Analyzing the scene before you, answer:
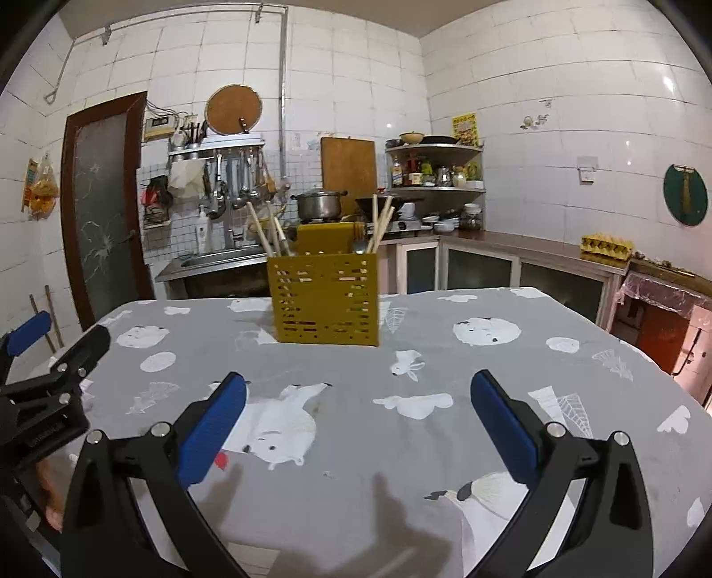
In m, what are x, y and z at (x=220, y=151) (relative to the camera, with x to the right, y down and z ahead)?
(-0.801, -0.824, 1.318)

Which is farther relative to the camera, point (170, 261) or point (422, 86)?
point (422, 86)

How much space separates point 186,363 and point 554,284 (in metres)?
1.38

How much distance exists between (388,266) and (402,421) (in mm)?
1337

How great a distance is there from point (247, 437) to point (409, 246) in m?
1.41

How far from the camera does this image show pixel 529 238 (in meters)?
1.51

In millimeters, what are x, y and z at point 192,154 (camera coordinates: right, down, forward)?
(-936, -781, 1216)

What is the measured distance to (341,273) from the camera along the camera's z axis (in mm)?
357

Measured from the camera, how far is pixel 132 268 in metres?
1.26

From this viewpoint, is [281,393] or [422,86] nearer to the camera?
[281,393]

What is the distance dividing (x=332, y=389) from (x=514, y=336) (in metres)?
0.28

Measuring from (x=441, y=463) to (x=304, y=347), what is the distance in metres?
0.25

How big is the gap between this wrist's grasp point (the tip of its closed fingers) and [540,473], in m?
0.10

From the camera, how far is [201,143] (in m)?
1.25

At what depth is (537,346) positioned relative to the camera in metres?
0.33

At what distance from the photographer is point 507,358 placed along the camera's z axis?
0.31 metres

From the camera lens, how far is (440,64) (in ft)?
5.68

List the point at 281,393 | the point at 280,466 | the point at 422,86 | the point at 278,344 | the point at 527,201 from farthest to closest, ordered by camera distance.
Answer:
the point at 422,86 > the point at 527,201 > the point at 278,344 > the point at 281,393 > the point at 280,466

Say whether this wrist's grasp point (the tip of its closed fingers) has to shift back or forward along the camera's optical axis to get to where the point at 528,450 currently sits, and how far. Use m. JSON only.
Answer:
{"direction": "back", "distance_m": 0.072}

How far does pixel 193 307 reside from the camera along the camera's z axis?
53.3 centimetres

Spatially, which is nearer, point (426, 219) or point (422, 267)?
point (422, 267)

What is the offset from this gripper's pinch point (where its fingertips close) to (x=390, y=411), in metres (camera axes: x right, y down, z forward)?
(0.031, 0.080, 0.118)

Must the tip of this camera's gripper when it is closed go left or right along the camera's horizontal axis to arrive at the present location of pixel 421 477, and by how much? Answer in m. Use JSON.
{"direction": "right", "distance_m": 0.048}

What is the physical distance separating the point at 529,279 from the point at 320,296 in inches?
46.83

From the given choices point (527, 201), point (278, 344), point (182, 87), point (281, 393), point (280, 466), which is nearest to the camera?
point (280, 466)

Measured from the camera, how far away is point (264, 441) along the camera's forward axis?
20.9 centimetres

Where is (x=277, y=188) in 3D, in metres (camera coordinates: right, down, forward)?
(-0.491, -0.633, 1.552)
